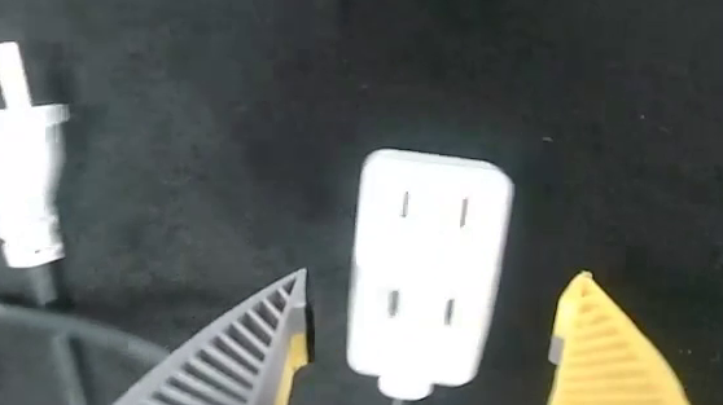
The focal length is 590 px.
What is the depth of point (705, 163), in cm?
13.8
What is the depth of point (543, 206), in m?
0.142
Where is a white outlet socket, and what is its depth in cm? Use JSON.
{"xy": [430, 269], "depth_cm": 13.4}
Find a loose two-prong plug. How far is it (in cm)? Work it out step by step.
Position in the image: (5, 172)
Edge pixels: (4, 43), (4, 255)
Span in the image = 255 - 43 = 212 px
Actual span ≈ 5.3 cm
Depth = focal length · actual span / span in the image = 590 · 5.3 / 212 = 14.8 cm
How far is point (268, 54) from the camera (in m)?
0.140
